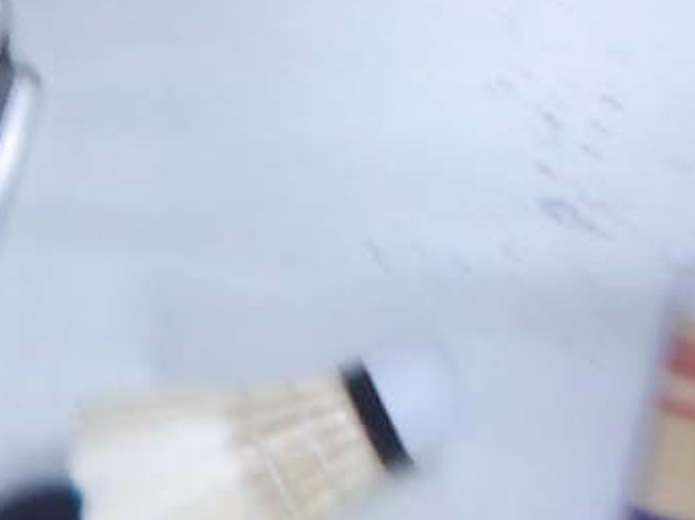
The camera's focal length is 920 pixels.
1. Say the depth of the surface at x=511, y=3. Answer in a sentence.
The surface at x=511, y=3 has a depth from the camera of 24.6 centimeters.
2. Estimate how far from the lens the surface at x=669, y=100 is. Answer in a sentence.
Along the camera's viewing axis, the surface at x=669, y=100 is 22.1 centimeters out.
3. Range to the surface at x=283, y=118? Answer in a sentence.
The distance between the lens and the surface at x=283, y=118 is 26.7 centimeters.
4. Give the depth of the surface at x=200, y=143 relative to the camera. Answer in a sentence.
Along the camera's viewing axis, the surface at x=200, y=143 is 27.7 centimeters out.
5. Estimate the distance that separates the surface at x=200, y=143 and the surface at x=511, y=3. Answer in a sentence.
Going straight from the surface at x=200, y=143 to the surface at x=511, y=3 covers 9.8 centimeters.
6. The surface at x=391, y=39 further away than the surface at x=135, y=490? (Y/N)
Y
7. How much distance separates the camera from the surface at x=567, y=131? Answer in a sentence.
The surface at x=567, y=131 lies at roughly 22.9 centimeters from the camera.
